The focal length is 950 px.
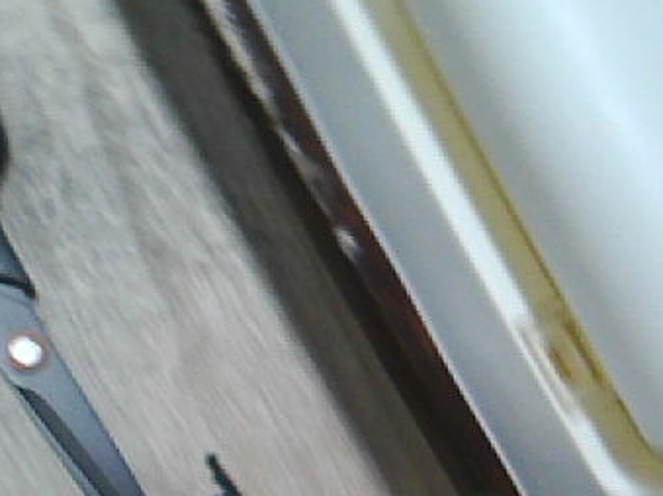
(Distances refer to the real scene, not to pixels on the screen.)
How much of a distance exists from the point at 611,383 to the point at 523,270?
27mm

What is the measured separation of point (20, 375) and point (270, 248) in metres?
0.082

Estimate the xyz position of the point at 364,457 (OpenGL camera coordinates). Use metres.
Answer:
(0.010, -0.063, -0.284)

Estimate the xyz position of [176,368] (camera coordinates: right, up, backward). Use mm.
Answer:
(-44, -35, -275)

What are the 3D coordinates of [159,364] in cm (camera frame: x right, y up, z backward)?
(-4.9, -3.3, -27.4)

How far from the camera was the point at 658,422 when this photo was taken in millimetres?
169

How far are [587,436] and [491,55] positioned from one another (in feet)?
0.247

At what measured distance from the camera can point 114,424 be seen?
0.866 ft

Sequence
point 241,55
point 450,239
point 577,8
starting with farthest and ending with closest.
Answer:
point 241,55 → point 450,239 → point 577,8

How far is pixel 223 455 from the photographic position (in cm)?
27.1

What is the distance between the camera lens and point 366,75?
7.47 inches

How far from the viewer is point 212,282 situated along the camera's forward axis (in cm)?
28.7

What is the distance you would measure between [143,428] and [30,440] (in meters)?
0.029

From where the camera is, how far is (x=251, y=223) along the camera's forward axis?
0.298 meters

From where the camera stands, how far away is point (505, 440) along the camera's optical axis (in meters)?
0.201

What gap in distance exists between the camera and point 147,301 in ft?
0.914

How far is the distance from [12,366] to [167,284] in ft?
0.159

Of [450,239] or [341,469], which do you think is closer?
[450,239]

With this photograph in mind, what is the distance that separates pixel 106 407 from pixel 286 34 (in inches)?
4.67

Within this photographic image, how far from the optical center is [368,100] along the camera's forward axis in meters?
0.193

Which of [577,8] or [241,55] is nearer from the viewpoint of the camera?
[577,8]

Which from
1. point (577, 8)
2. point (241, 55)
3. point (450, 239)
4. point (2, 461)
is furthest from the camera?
point (2, 461)

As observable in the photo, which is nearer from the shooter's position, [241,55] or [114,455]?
[241,55]
